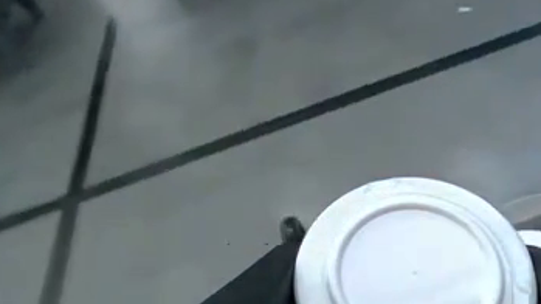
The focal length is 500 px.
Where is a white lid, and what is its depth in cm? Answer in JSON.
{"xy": [416, 278], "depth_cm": 9.1}
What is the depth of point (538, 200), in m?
0.22
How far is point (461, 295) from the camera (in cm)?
8.9
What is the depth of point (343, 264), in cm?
9.3
